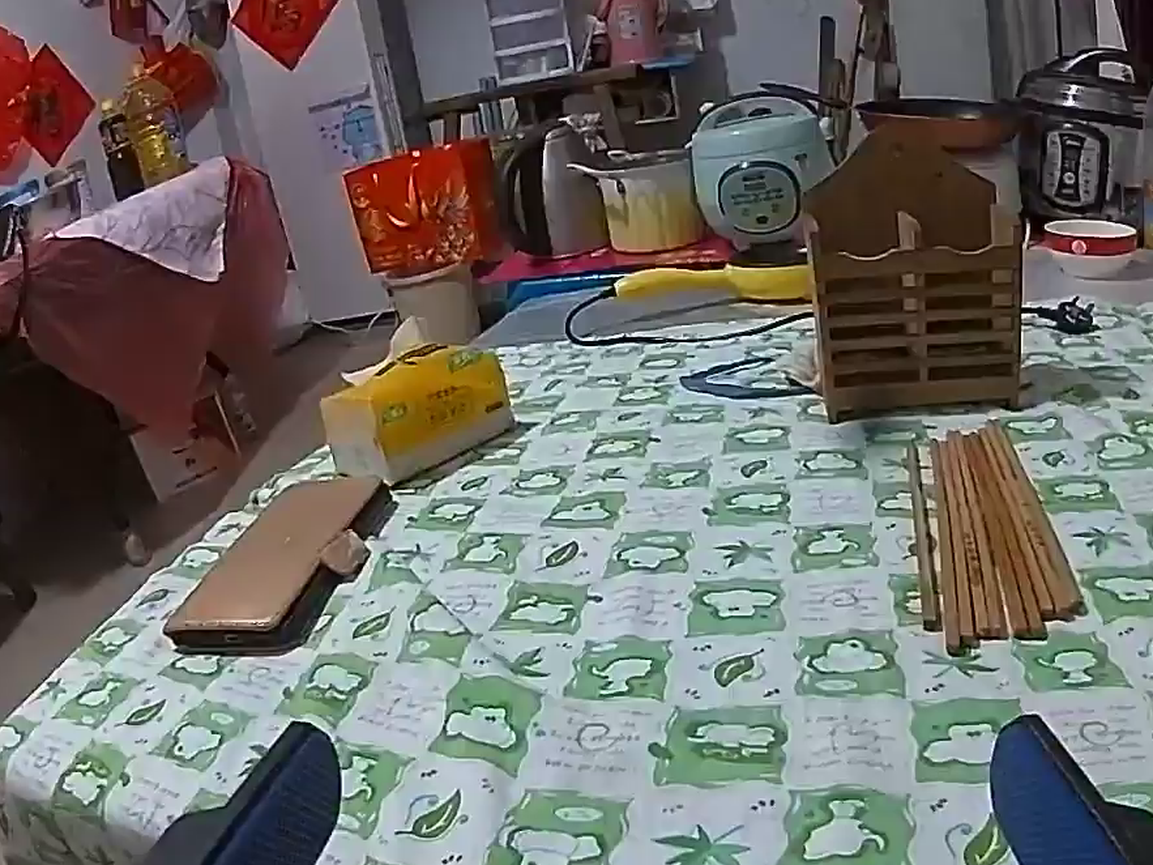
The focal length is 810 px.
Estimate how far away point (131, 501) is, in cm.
178.0
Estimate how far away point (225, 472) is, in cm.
189.1
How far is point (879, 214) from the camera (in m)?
0.537
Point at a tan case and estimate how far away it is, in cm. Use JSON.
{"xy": [276, 567], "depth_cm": 41.6}
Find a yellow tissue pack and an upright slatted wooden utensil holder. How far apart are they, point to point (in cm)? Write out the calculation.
Yellow tissue pack: at (419, 410), depth ≈ 54.2 cm
Upright slatted wooden utensil holder: at (916, 280), depth ≈ 50.4 cm
Offset in the image plane ≈ 34.9 cm
Depth offset = 54.2 - 50.4 = 3.8 cm
Total distance = sqrt(offset in the image plane^2 + depth offset^2) = sqrt(34.9^2 + 3.8^2) = 35.1 cm
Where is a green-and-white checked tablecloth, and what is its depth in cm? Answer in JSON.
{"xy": [667, 789], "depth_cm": 26.8}
